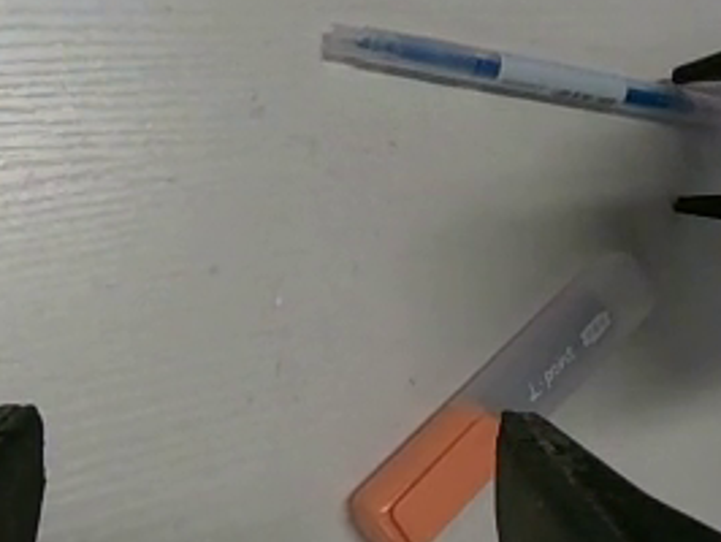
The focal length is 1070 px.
Q1. Tell me the distance from the viewpoint to the spot at pixel column 372, row 42.
A1. about 301 millimeters

Q2. Tell me the distance from the viewpoint to the spot at pixel column 375, row 508.
A2. about 277 millimeters

Q3. Tell me the distance from the viewpoint to the spot at pixel column 619, row 527.
A3. about 99 millimeters

Q4. Tell me the distance from the viewpoint to the spot at pixel column 101, row 79.
A4. about 262 millimeters

Q5. Tell me the distance from the viewpoint to the spot at pixel column 611, row 321.
A5. about 320 millimeters

Q6. Tell me the distance from the viewpoint to the spot at pixel column 1, row 299.
A6. about 244 millimeters

Q7. Camera-to-spot at pixel column 660, row 434 range?
A7. about 340 millimeters

Q8. Estimate, in the real 3D scene, the distance from the spot at pixel column 660, row 434 to the spot at pixel column 372, row 42.
A8. about 152 millimeters

